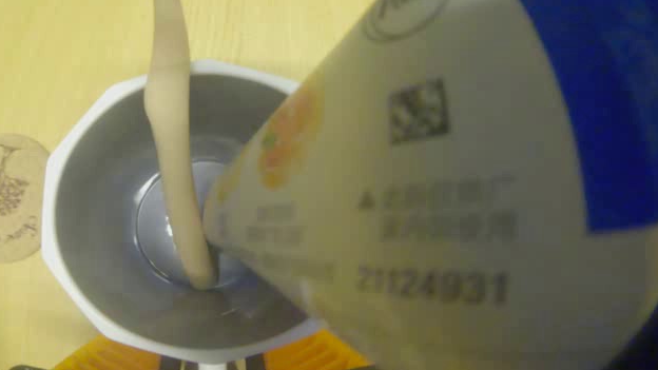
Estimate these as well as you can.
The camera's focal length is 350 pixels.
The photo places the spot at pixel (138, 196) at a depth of twelve centimetres.
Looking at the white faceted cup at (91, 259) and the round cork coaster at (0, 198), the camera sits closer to the white faceted cup.
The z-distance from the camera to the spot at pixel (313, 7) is twenty-four centimetres.
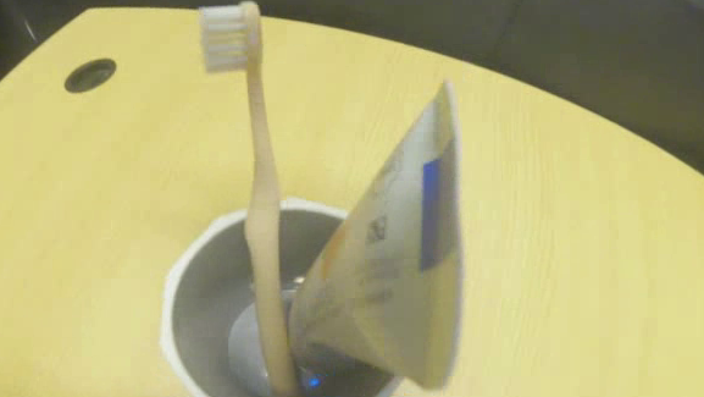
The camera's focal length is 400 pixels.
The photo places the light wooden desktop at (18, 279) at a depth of twenty-one centimetres.
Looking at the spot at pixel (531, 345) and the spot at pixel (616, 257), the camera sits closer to the spot at pixel (531, 345).
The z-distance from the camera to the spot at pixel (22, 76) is thirty-three centimetres.
